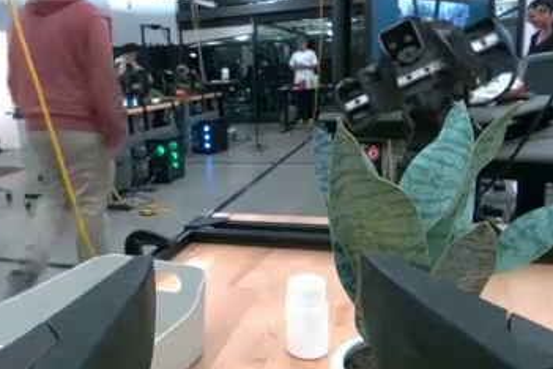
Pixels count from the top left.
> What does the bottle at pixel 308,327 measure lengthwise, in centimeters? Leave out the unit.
8
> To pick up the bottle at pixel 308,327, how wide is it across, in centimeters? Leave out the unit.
4
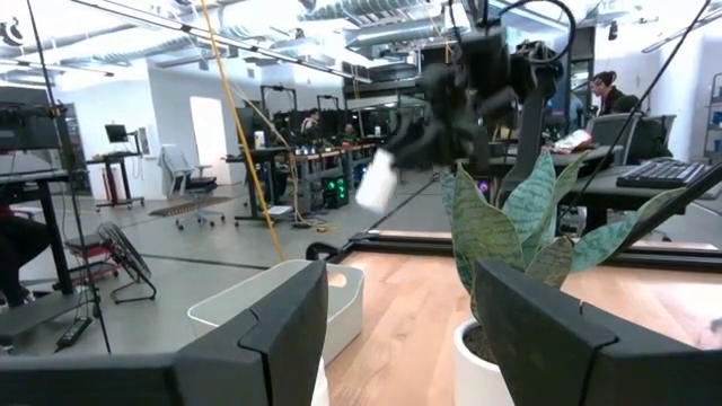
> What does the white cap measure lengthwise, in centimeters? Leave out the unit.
7
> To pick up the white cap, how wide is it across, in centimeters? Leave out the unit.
4
